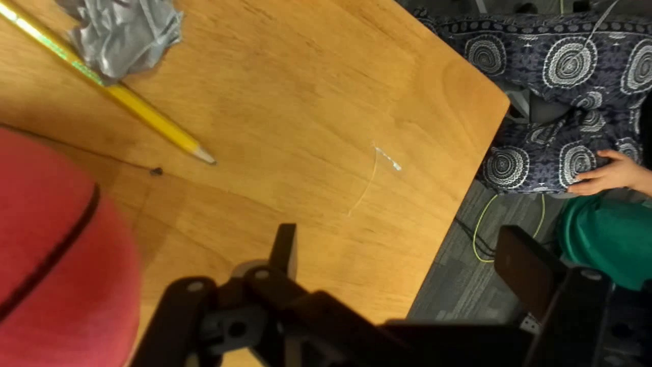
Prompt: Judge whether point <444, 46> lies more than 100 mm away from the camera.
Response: yep

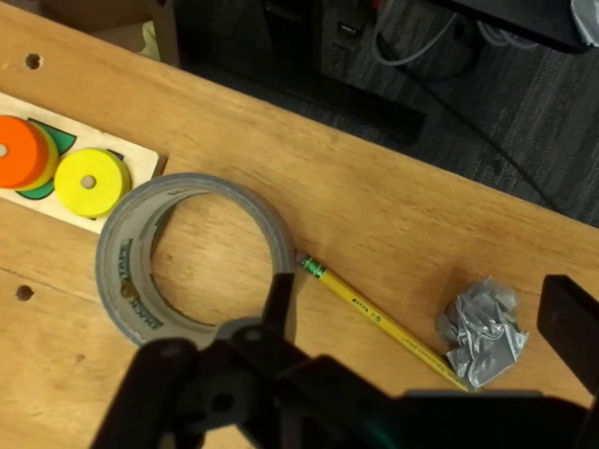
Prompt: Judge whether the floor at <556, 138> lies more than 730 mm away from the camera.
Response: yep

